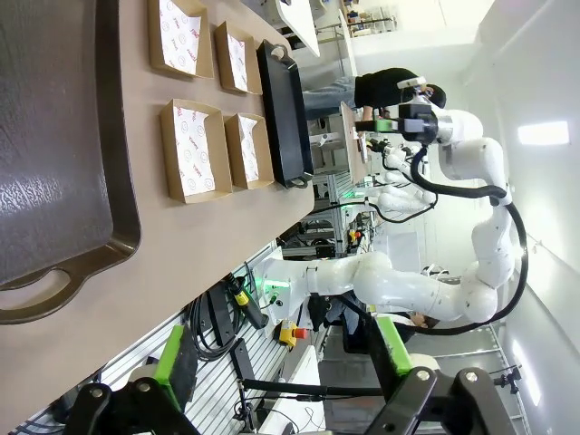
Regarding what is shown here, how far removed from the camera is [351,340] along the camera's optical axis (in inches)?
119.38

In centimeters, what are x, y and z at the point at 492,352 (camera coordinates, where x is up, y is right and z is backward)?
(-169.8, 263.1, -344.0)

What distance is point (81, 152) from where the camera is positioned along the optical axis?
288 mm

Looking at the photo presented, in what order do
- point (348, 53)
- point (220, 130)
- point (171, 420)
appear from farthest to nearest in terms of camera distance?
point (348, 53), point (220, 130), point (171, 420)

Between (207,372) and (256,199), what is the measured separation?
419 mm

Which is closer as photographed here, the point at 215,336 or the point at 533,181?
the point at 215,336

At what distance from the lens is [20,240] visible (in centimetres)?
21.7

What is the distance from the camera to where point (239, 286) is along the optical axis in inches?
32.33

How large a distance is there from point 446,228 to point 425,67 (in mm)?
2247

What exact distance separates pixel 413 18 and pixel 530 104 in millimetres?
2186

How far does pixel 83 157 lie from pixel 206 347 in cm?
53.4

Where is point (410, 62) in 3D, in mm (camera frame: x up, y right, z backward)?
(2182, 1659, -3938)

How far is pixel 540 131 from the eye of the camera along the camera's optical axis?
2.321 m

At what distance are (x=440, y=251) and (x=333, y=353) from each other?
2010 millimetres

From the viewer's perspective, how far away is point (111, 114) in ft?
1.022

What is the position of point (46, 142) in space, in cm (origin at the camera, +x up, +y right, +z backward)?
(7.6, -23.2, -24.6)

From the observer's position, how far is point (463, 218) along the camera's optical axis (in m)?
3.866

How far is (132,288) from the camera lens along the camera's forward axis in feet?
1.149

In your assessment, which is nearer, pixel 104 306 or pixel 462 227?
pixel 104 306

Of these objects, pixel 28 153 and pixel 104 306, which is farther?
pixel 104 306

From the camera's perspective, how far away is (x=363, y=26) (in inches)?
158.35

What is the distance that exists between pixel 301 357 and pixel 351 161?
1626 mm

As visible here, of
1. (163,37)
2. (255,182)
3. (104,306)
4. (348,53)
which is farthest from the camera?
(348,53)
